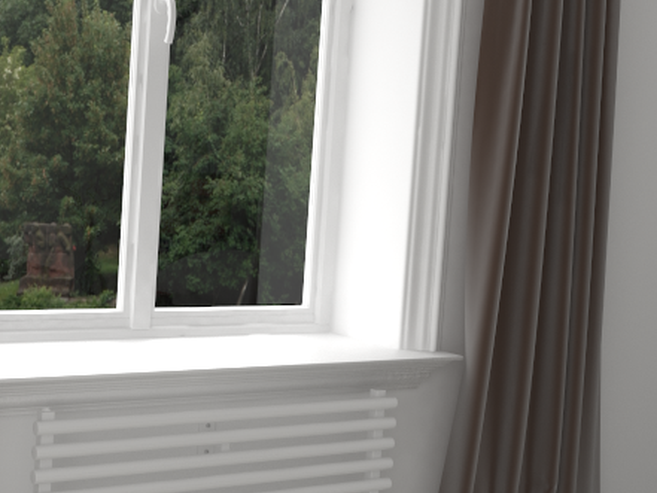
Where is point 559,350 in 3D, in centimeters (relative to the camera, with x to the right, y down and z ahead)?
(57, 26, 325)

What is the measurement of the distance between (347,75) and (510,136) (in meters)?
0.51

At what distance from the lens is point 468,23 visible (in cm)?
321

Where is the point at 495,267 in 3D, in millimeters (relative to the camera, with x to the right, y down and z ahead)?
(393, 49, 3121)

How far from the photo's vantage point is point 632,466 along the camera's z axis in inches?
147

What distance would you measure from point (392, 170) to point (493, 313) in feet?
1.43

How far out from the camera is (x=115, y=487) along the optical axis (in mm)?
2647

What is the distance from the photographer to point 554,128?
10.7 ft

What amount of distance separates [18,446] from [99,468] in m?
0.17

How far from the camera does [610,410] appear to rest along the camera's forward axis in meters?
3.65

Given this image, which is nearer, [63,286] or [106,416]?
[106,416]

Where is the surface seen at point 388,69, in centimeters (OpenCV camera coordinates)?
(15, -44, 327)

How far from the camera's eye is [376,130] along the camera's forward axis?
130 inches

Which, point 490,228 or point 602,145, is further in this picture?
point 602,145

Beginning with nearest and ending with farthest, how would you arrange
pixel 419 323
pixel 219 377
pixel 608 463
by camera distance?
pixel 219 377, pixel 419 323, pixel 608 463

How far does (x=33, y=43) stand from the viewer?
294 cm

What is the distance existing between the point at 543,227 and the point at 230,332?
0.81 m

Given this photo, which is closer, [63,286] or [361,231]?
[63,286]

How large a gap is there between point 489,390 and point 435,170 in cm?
56

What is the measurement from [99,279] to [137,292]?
96 millimetres

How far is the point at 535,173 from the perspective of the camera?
318 cm

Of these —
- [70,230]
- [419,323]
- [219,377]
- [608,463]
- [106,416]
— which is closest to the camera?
[106,416]

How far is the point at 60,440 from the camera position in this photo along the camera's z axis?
2681 millimetres
